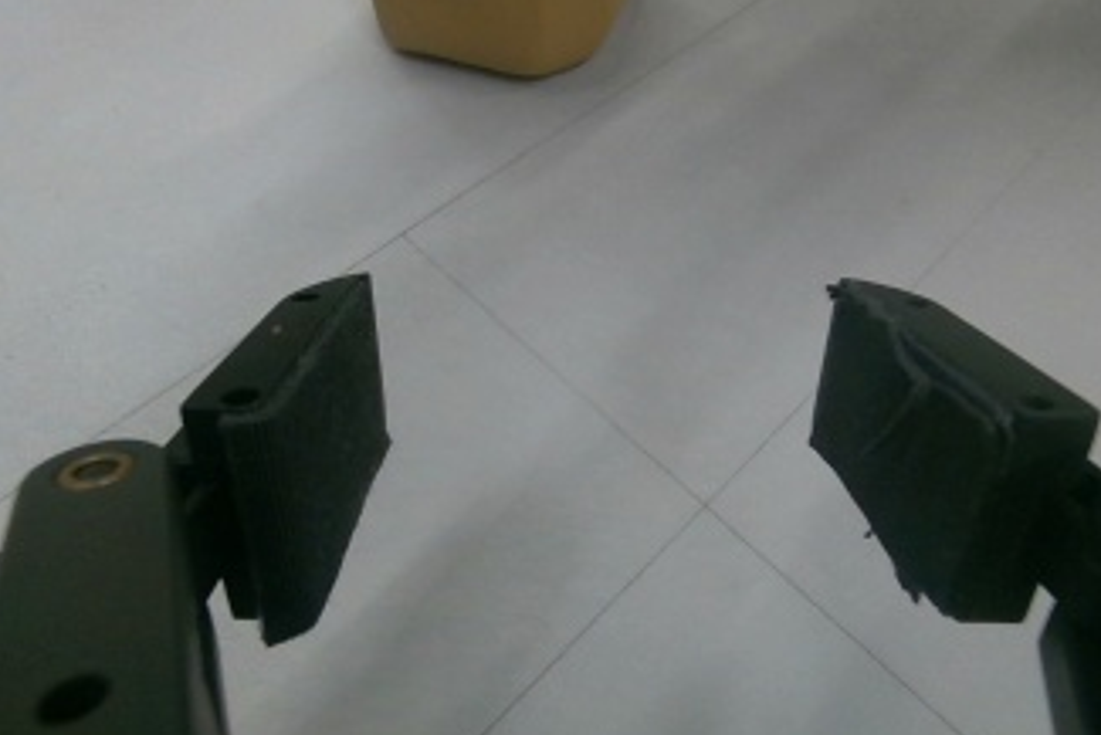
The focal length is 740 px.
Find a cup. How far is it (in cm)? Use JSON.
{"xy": [503, 32], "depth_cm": 18.4}
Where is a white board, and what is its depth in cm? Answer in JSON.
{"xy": [855, 198], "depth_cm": 18.5}
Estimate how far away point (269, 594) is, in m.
0.08
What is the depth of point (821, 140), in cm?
19.5
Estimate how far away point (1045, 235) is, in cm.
18.2
